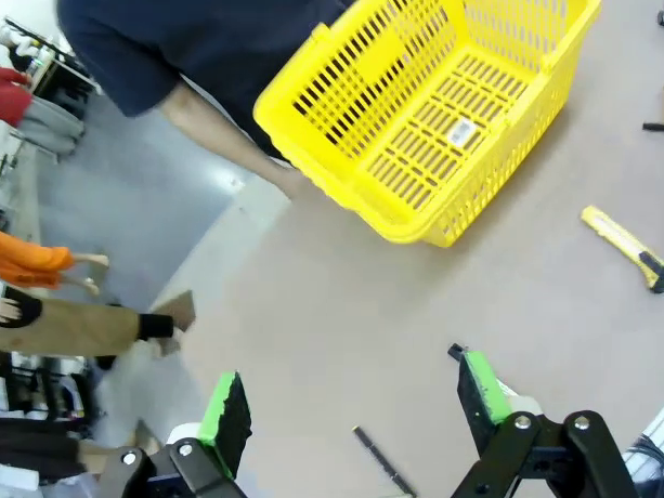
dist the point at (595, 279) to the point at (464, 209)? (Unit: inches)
Approx. 7.4 in
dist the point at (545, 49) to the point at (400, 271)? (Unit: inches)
Approx. 14.0 in
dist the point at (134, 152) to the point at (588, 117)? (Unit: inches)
Approx. 117.8 in
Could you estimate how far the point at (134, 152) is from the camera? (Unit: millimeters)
Approx. 2700 mm
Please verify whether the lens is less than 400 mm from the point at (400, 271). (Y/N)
N
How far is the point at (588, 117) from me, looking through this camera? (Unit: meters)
Approx. 0.432 m
